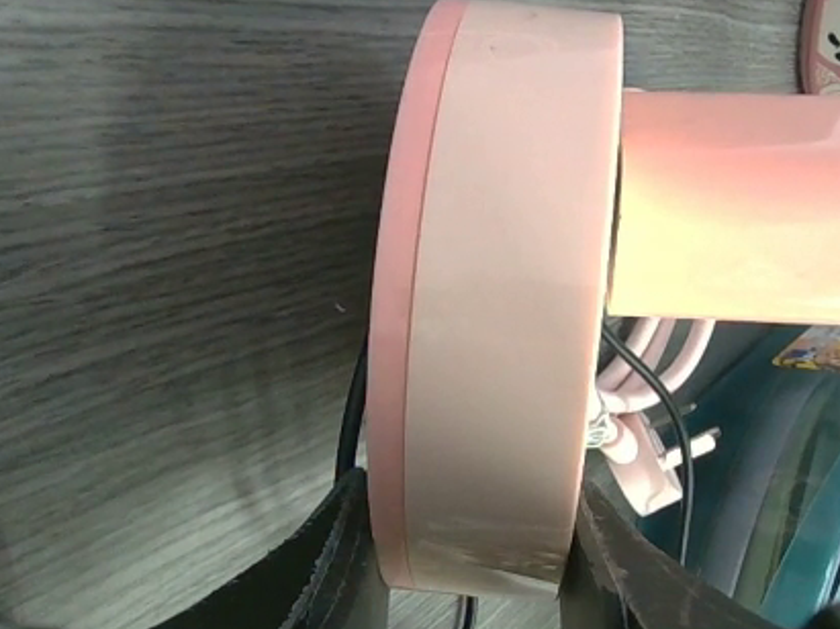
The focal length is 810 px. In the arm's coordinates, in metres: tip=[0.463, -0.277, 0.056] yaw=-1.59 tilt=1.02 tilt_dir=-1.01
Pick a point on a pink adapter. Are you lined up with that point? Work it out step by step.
Pink adapter: at (747, 207)
Where the gripper would land if lowered vertically: (320, 429)
Gap right in the picture ~ 0.003 m
Gap up in the picture ~ 0.055 m
Picture right, in the arm's axes = (cos(yaw), sin(yaw)) = (cos(-1.59), sin(-1.59)) = (-0.019, -1.000)
Picture up, in the arm's axes = (-sin(yaw), cos(yaw)) = (1.000, -0.019)
Move = gap right * picture right + gap up * picture up = 0.003 * (-0.019, -1.000) + 0.055 * (1.000, -0.019) = (0.055, -0.004) m
New position = tip + move = (0.463, -0.277) + (0.055, -0.004) = (0.518, -0.281) m
Distance to move = sqrt(0.055**2 + (-0.004)**2) = 0.055 m
Lined up (within 0.02 m)? 0.055 >= 0.02, so no
